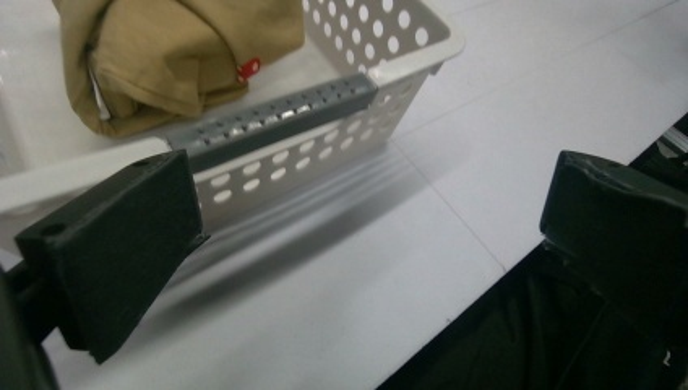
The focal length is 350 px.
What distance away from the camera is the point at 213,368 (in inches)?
5.95

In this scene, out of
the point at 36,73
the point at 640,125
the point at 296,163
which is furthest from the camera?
the point at 640,125

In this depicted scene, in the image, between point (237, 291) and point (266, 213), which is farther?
point (266, 213)

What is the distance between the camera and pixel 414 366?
168 millimetres

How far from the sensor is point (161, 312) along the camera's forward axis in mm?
158

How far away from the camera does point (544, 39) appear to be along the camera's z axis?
0.35m

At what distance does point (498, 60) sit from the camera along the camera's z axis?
0.31 meters

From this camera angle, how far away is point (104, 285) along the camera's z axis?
0.196ft

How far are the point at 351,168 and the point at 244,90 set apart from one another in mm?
82

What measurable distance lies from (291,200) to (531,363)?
0.15 meters

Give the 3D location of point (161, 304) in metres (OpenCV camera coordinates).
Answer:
(-0.083, 0.050, 0.160)

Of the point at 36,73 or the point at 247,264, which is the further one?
the point at 36,73

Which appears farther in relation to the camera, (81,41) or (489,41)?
(489,41)

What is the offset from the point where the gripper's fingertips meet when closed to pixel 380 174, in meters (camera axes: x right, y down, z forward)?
(0.018, -0.008, 0.114)

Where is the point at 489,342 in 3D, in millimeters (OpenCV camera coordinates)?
(75, 76, 182)

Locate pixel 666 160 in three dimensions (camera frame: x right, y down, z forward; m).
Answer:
(0.266, -0.029, 0.288)

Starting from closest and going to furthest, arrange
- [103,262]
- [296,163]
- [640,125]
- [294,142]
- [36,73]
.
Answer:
1. [103,262]
2. [294,142]
3. [296,163]
4. [36,73]
5. [640,125]

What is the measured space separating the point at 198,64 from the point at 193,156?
78 mm

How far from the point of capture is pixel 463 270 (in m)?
0.20

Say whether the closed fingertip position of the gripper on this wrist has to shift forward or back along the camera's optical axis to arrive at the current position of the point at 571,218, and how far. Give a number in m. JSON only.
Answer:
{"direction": "back", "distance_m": 0.028}

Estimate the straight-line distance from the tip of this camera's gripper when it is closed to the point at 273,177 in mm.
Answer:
84

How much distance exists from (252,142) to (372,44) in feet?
0.43

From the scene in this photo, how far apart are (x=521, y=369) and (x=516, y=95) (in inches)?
8.36

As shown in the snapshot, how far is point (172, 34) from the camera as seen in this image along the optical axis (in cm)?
15.0

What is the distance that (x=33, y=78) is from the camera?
204 millimetres

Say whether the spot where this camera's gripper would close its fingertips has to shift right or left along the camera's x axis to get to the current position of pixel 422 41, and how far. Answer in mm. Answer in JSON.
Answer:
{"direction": "right", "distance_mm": 37}

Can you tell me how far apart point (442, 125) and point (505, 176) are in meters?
0.06
